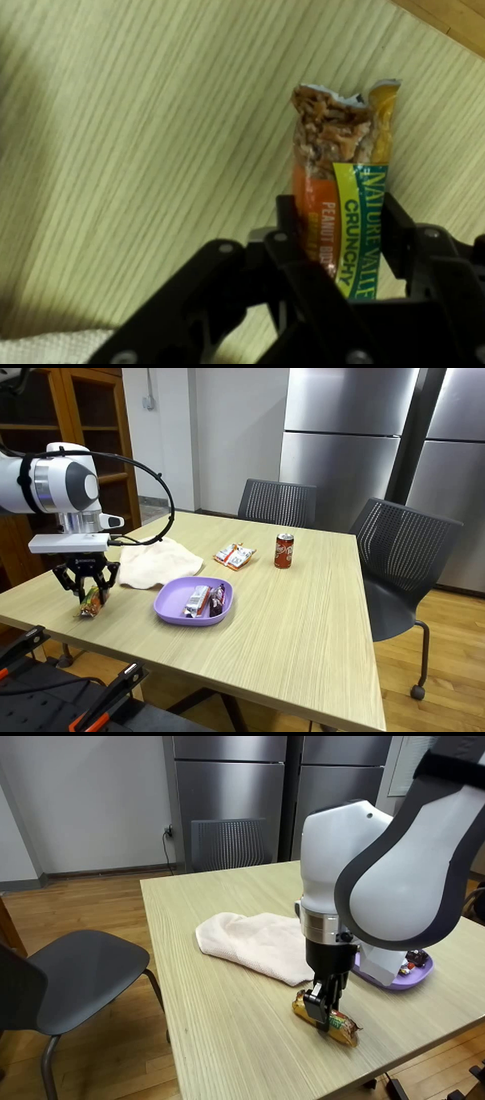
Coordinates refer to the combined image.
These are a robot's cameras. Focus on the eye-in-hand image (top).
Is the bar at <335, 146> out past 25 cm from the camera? No
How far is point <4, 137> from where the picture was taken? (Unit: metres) 0.178
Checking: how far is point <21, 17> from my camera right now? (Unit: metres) 0.167
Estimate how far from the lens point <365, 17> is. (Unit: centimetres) 15.9
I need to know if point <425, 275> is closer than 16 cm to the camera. Yes
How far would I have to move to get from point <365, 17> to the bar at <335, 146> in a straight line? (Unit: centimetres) 6.3
